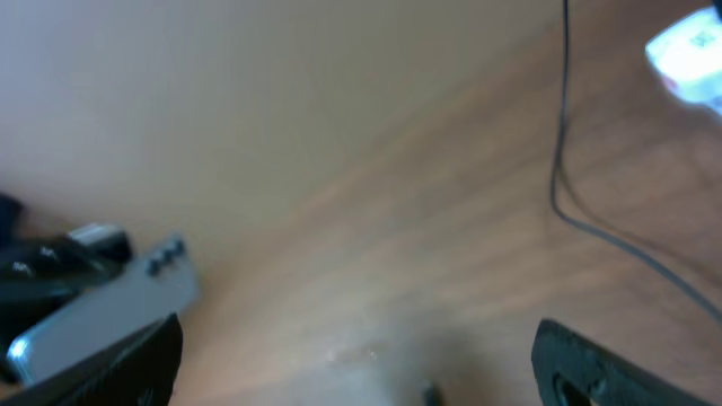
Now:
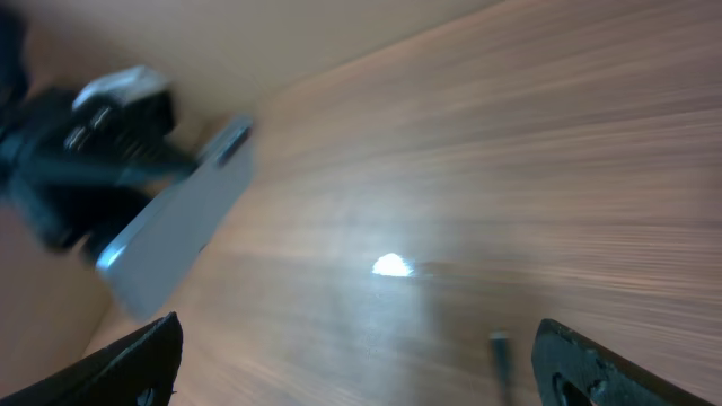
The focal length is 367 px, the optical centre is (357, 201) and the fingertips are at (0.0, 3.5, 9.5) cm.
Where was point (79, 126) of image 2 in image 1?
[30, 255]
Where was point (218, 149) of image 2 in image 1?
[148, 258]
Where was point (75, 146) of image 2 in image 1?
[25, 270]
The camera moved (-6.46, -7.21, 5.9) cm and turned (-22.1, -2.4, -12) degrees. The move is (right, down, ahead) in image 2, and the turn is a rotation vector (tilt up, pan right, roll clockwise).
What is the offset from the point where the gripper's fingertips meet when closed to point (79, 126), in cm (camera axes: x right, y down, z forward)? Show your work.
Same point in image 1: (30, 255)
Lens distortion: small
Corrected for the turn = (30, 255) rotated by (22.1, 2.4, 12) degrees = (51, 43)
Disparity in y = 43 - 126 = -83 px
Pixels from centre = 43 - 201 = -158 px
Depth = (focal length × move down - pixels from centre × move ahead) / disparity = (367 × (-7.21) - (-158) × 5.9) / (-83) = (-2646.07 - (-932.2)) / (-83) = -1713.87 / (-83) = 20.6 cm
Right of the camera ≈ -15.8 cm
Down from the camera ≈ -4.3 cm
Offset = (right, down, depth) - fingertips = (-15.8, -4.3, 20.6) - (0.0, 3.5, 9.5) = (-15.8, -7.8, 11.1) cm
Between the fingers? no
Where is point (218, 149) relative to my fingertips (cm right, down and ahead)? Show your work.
Same point in image 1: (148, 258)
Lens distortion: small
Corrected for the turn = (148, 258) rotated by (22.1, 2.4, 12) degrees = (168, 71)
Disparity in y = 71 - 149 = -78 px
Pixels from centre = 71 - 201 = -130 px
Depth = (focal length × move down - pixels from centre × move ahead) / disparity = (367 × (-7.21) - (-130) × 5.9) / (-78) = (-2646.07 - (-767)) / (-78) = -1879.07 / (-78) = 24.1 cm
Right of the camera = (x - centre x) × depth / focal length = (218 - 357) × 24.1 / 367 = -9.1 cm
Down from the camera = (y - centre y) × depth / focal length = (149 - 201) × 24.1 / 367 = -3.4 cm
Offset = (right, down, depth) - fingertips = (-9.1, -3.4, 24.1) - (0.0, 3.5, 9.5) = (-9.1, -6.9, 14.6) cm
Between the fingers? no
